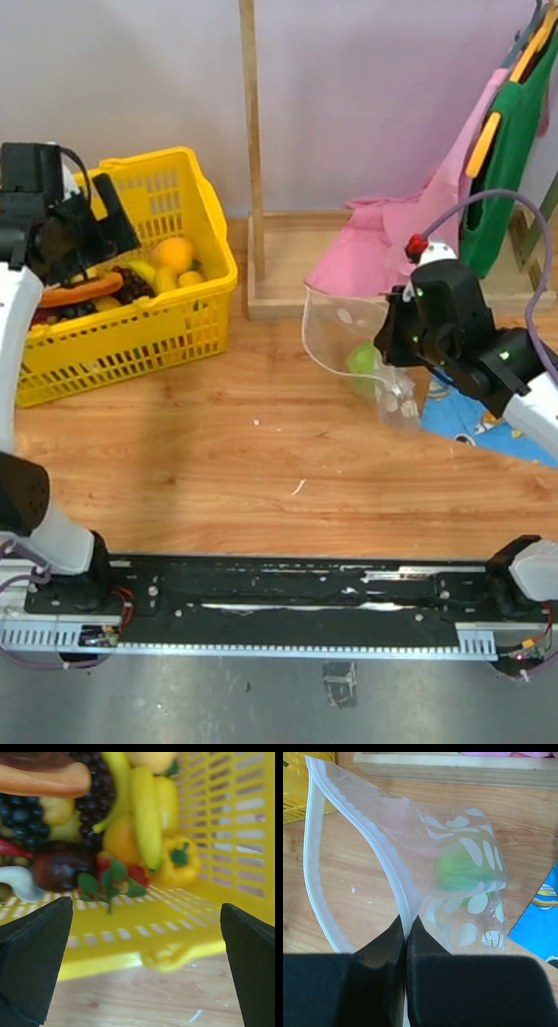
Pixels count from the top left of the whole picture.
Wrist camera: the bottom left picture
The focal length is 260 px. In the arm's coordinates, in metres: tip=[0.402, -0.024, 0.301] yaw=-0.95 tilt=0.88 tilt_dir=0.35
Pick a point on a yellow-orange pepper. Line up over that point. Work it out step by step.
Yellow-orange pepper: pixel (178, 861)
Going straight down, the gripper lands at: (102, 881)
Gap right in the picture ≈ 0.102 m
Gap up in the picture ≈ 0.028 m
Picture right, in the arm's axes = (cos(yaw), sin(yaw)) = (cos(-0.95), sin(-0.95)) = (0.582, -0.813)
Picture up, in the arm's axes = (-sin(yaw), cos(yaw)) = (0.813, 0.582)
Move = gap right × picture right + gap up × picture up = 0.102 × (0.582, -0.813) + 0.028 × (0.813, 0.582) = (0.082, -0.067) m
Goal = tip + move = (0.402, -0.024) + (0.082, -0.067) = (0.484, -0.091) m
Length of the move = √(0.082² + (-0.067)²) = 0.106 m
Lined up already (within 0.02 m)? 0.106 ≥ 0.02, so no
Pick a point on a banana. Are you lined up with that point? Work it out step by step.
Banana: pixel (144, 812)
Going straight down, the gripper lands at: (102, 881)
Gap right in the picture ≈ 0.050 m
Gap up in the picture ≈ 0.089 m
Picture right, in the arm's axes = (cos(yaw), sin(yaw)) = (cos(-0.95), sin(-0.95)) = (0.582, -0.813)
Picture up, in the arm's axes = (-sin(yaw), cos(yaw)) = (0.813, 0.582)
Move = gap right × picture right + gap up × picture up = 0.050 × (0.582, -0.813) + 0.089 × (0.813, 0.582) = (0.101, 0.011) m
Goal = tip + move = (0.402, -0.024) + (0.101, 0.011) = (0.503, -0.013) m
Length of the move = √(0.101² + 0.011²) = 0.102 m
Lined up (within 0.02 m)? 0.102 ≥ 0.02, so no
